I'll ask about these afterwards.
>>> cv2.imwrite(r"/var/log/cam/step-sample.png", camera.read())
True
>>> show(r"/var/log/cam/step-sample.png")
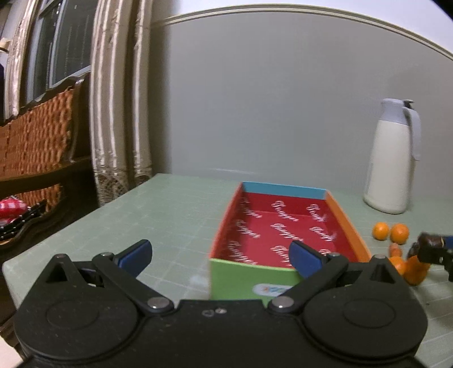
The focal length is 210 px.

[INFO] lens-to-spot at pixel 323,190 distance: 14.1 inches
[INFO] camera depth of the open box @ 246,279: 6.9 inches
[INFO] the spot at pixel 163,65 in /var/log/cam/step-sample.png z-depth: 23.1 inches
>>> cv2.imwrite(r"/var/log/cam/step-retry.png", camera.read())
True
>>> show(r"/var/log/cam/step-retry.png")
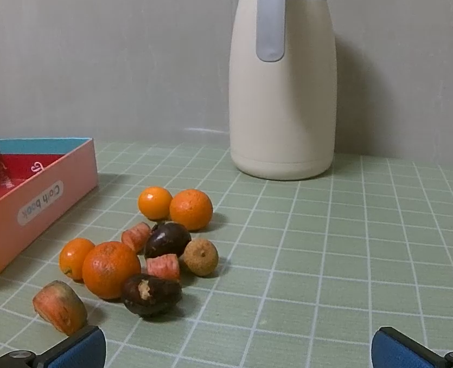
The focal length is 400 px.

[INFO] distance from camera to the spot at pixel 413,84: 20.8 inches
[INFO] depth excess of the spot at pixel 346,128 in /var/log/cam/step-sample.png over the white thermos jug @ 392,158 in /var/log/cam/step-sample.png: 5.8 inches
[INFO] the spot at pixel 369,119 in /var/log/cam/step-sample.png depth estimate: 18.3 inches
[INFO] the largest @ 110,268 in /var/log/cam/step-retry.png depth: 10.4 inches
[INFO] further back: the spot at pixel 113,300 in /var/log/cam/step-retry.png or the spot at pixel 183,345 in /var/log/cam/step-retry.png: the spot at pixel 113,300 in /var/log/cam/step-retry.png
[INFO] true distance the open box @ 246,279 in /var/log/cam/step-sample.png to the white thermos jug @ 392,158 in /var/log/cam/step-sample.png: 16.6 inches
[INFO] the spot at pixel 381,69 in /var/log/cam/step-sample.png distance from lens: 15.8 inches
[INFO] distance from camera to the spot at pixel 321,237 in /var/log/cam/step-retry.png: 13.9 inches
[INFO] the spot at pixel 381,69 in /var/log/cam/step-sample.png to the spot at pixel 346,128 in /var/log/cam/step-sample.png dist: 9.0 inches
